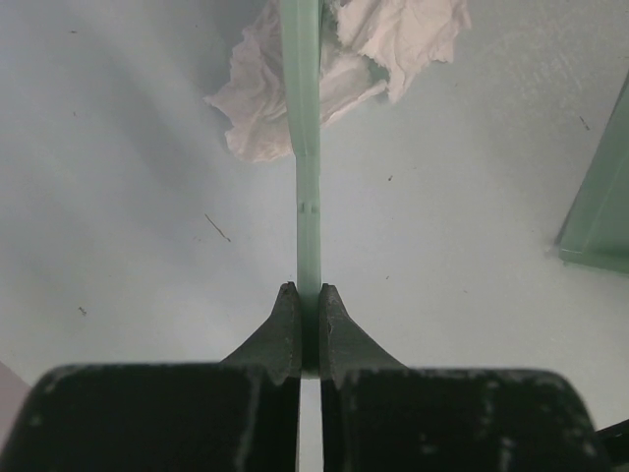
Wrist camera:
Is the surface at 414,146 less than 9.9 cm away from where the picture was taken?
no

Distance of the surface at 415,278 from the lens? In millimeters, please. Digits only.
269

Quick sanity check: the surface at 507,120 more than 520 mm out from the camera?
no

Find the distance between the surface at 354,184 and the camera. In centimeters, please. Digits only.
24.6

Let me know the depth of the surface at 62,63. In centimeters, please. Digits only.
23.1

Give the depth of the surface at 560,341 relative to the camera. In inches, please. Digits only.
11.0

